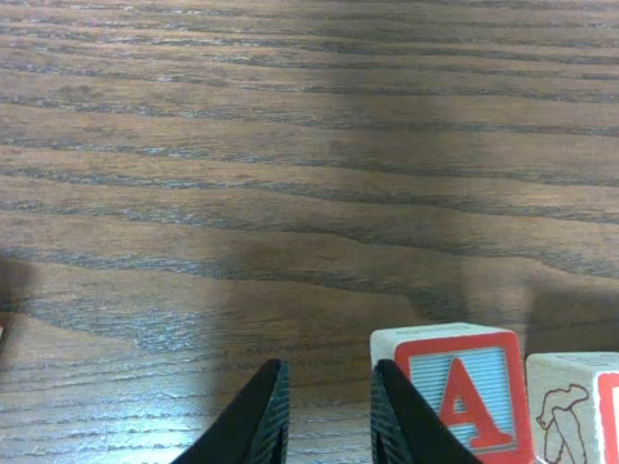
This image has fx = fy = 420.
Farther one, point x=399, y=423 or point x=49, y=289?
point x=49, y=289
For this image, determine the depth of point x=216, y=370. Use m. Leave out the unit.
0.119
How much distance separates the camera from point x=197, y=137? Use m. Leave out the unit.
0.129
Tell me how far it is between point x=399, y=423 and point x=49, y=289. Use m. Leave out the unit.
0.104
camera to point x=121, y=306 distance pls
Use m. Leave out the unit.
0.120
